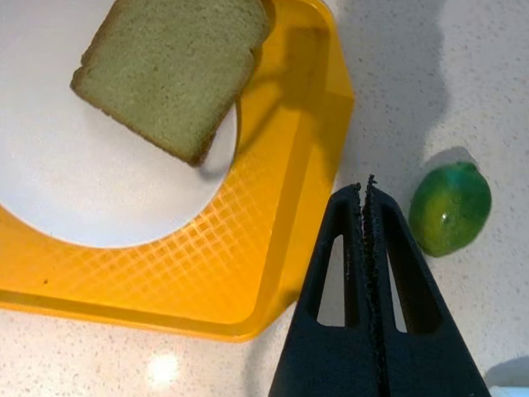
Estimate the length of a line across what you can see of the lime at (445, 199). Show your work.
Physical size ≈ 6.7 cm
Endpoints: (430, 171), (468, 243)
Size in the image = √((468 − 430)² + (243 − 171)²) = 81 px
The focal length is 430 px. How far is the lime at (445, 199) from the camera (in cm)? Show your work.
Depth = focal length × physical size ÷ size in the image = 430 × 6.7 ÷ 81 = 35.6 cm
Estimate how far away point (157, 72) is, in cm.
30.8
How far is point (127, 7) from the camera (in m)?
0.29
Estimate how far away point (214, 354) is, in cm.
40.0
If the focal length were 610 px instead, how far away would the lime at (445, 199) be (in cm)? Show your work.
Depth = focal length × physical size ÷ size in the image = 610 × 6.7 ÷ 81 = 50.5 cm
